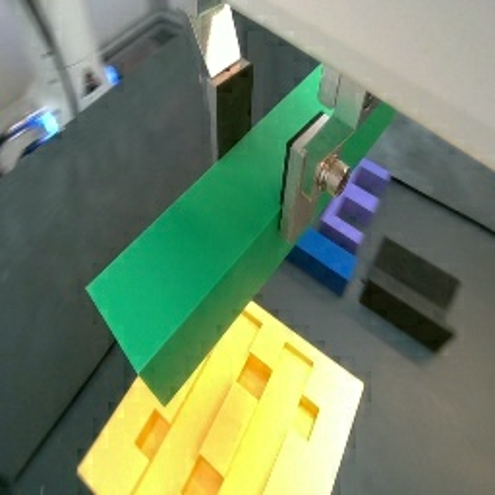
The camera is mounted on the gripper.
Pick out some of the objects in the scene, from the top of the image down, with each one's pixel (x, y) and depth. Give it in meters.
- purple notched block: [370, 176]; 0.565 m
- blue block: [333, 265]; 0.453 m
- black block: [405, 289]; 0.472 m
- yellow slotted board: [265, 410]; 0.350 m

